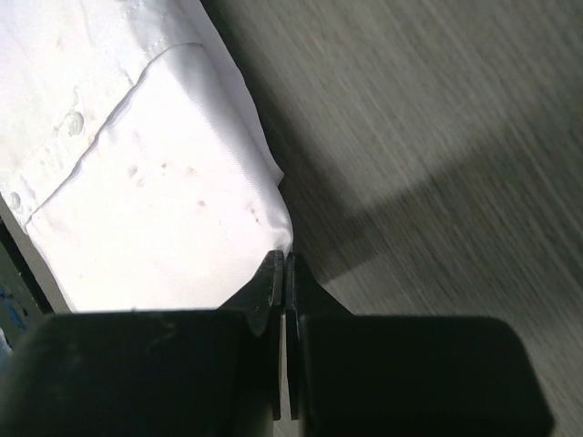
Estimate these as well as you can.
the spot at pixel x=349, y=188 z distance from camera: 16.9 cm.
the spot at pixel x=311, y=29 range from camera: 15.9 cm.
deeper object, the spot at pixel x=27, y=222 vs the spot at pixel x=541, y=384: The spot at pixel x=27, y=222.
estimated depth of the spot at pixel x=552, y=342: 14.4 cm.
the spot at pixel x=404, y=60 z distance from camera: 14.4 cm.
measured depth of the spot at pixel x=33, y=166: 20.7 cm.
